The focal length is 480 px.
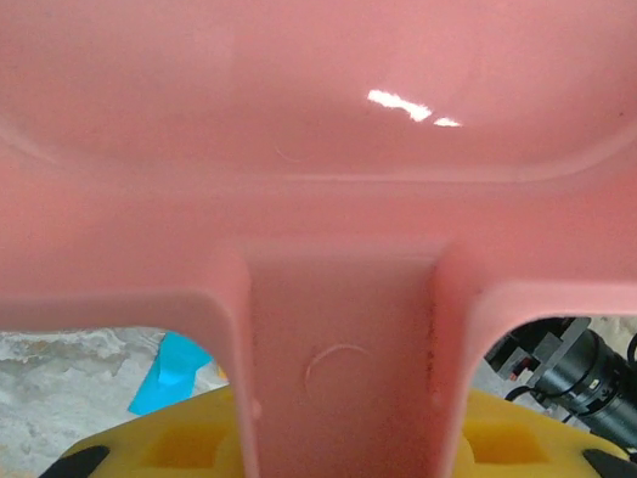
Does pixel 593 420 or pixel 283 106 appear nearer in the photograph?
pixel 283 106

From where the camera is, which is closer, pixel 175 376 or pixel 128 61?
pixel 128 61

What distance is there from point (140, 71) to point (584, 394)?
13.83 inches

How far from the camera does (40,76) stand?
72mm

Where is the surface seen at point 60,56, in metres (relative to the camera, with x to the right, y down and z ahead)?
(-0.039, -0.027, 0.071)

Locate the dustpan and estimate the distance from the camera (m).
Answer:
[331, 61], 0.072 m

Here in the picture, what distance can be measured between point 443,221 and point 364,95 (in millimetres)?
26

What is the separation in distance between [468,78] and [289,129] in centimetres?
2.9

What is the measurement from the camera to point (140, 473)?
0.207 ft

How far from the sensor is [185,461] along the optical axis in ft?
0.24

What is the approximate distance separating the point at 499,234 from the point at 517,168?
0.02m

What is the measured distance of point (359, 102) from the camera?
0.07 meters

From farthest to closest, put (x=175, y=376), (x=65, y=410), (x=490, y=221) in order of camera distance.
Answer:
1. (x=175, y=376)
2. (x=65, y=410)
3. (x=490, y=221)

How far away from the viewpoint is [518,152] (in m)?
0.07

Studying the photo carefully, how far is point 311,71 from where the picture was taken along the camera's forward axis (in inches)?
2.86

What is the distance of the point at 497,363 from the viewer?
32.5 cm

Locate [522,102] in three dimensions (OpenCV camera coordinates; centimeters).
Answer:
(3.3, -2.2, 7.4)

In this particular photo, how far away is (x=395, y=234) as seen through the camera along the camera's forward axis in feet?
0.19
